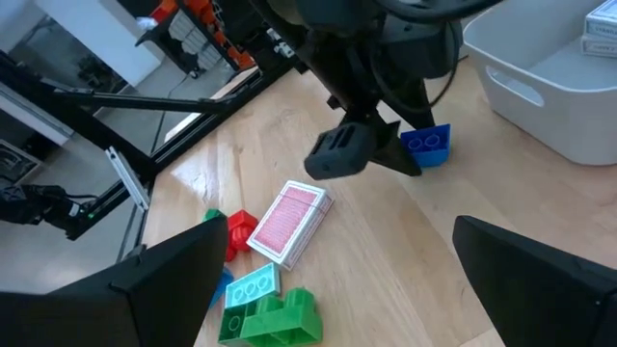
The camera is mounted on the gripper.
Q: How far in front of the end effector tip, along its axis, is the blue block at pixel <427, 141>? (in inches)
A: 7.4
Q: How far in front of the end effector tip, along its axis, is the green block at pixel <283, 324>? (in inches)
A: 3.7
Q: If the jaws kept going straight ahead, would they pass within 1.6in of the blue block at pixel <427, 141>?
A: Nope
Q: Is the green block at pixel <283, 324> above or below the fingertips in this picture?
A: Below
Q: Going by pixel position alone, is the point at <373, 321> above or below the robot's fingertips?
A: Below
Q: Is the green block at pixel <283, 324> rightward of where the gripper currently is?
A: Nope
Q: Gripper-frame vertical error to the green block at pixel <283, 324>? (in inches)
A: 5.6 down
